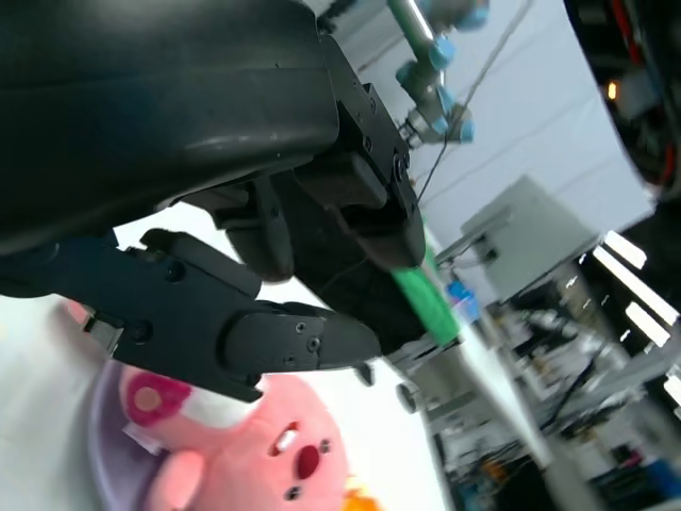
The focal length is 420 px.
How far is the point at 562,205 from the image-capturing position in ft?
4.501

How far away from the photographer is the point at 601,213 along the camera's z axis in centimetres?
213.3

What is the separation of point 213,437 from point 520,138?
6.724 ft

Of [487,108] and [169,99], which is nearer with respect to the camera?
[169,99]

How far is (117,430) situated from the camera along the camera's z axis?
27.1 centimetres

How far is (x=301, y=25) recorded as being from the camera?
0.080 meters

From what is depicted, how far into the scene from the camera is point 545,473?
7.400 feet

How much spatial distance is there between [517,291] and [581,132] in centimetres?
102.5

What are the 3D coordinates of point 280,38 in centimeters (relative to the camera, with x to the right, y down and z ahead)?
(-1.2, -3.9, 7.6)

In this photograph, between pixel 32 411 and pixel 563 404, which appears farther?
pixel 563 404

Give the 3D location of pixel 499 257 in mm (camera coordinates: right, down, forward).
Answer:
(554, 6, 1524)

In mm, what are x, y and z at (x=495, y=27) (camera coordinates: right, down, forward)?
(622, -954, 1746)

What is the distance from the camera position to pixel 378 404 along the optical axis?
673 mm

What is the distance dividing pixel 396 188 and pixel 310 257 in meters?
0.826

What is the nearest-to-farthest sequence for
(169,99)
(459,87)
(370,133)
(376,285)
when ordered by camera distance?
(169,99) → (370,133) → (376,285) → (459,87)

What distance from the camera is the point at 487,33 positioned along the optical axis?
5.767 ft

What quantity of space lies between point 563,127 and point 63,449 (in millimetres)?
2175

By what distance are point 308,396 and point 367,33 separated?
1.633 metres

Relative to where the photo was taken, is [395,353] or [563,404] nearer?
[395,353]

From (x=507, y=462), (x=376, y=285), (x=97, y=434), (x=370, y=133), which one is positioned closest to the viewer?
(x=370, y=133)

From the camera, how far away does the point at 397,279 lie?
1.007 metres

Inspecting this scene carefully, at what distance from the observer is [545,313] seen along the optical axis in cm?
231.5

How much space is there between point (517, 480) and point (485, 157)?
178.5 centimetres
